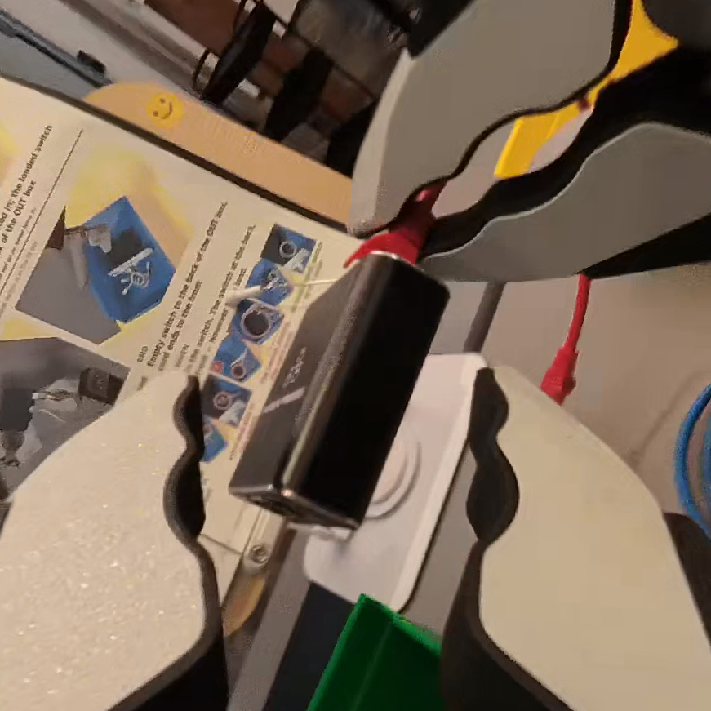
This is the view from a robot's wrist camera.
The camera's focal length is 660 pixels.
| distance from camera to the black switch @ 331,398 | 13cm |
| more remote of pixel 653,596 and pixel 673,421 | pixel 673,421 |
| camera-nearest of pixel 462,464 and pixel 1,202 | pixel 1,202 |
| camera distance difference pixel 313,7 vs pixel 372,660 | 475cm |
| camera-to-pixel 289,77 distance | 283cm |
